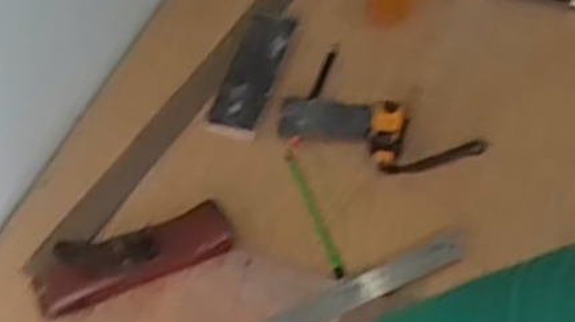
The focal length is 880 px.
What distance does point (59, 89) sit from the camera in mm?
942

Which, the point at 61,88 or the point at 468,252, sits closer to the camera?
the point at 468,252

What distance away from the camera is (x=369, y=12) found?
100.5 centimetres

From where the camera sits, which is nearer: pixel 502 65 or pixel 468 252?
pixel 468 252

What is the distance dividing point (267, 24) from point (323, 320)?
0.38 m

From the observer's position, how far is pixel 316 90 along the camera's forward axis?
104.8 cm

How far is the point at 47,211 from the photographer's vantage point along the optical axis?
0.94m

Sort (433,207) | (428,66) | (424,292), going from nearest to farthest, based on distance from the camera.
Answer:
(424,292), (433,207), (428,66)

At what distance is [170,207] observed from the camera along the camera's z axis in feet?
3.08

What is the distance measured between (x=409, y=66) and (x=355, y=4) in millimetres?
94

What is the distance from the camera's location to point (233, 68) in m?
1.01

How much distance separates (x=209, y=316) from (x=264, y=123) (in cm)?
23.6

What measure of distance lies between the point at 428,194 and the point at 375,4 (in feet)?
0.78

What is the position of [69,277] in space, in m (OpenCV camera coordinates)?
(-0.203, 0.109, 0.823)

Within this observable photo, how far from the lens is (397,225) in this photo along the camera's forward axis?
2.919ft

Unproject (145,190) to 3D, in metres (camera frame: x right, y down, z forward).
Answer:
(-0.152, 0.031, 0.946)

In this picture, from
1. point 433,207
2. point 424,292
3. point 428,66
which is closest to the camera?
point 424,292

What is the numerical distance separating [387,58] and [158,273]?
37.3 centimetres

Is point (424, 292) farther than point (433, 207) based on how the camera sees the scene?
No

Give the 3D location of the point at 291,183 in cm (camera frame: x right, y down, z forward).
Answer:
(0.4, 2.4, 92.6)

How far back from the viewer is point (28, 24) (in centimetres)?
91.2

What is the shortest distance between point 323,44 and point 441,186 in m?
0.23

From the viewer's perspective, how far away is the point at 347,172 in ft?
3.00
